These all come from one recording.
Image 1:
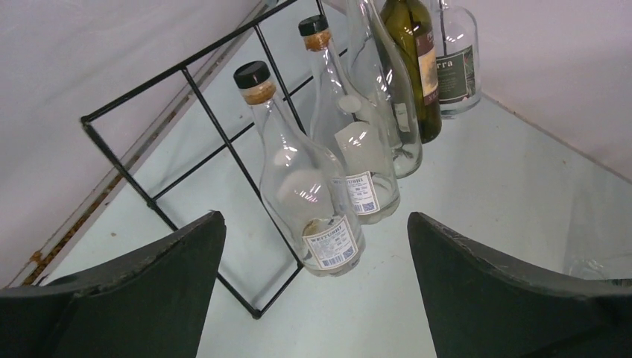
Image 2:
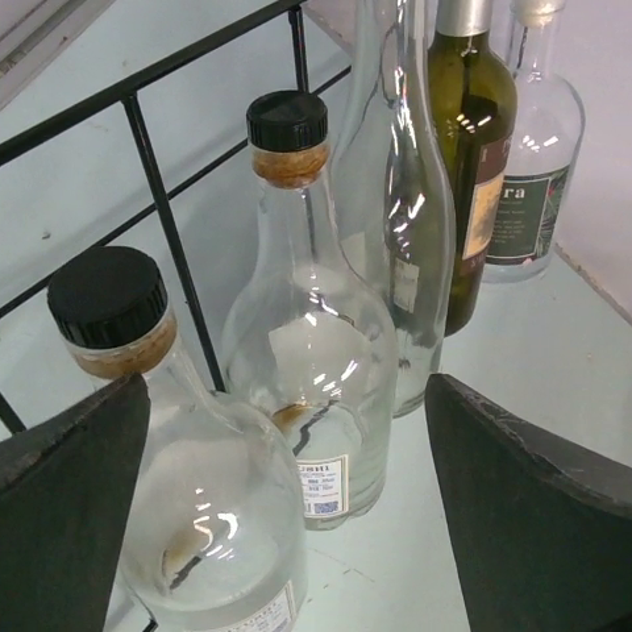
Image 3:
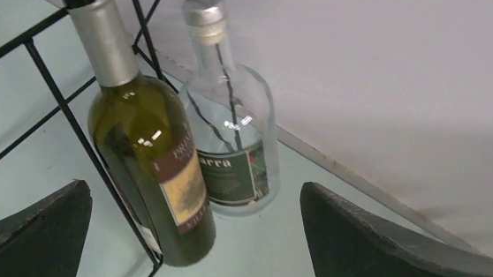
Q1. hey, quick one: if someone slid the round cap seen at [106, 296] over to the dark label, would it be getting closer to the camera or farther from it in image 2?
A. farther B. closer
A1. A

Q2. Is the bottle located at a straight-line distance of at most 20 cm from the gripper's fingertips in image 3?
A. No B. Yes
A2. B

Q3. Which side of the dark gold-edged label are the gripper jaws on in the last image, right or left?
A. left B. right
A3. B

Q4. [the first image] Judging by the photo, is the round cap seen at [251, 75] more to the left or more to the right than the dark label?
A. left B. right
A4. A

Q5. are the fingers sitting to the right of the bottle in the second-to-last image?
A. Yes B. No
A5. B

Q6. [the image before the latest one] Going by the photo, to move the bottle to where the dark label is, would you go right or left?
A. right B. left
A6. A

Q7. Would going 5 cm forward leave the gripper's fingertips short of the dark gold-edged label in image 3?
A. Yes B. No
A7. A

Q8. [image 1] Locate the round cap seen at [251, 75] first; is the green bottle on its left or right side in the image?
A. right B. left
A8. A

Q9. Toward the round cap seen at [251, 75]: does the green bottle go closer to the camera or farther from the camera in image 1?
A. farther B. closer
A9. B

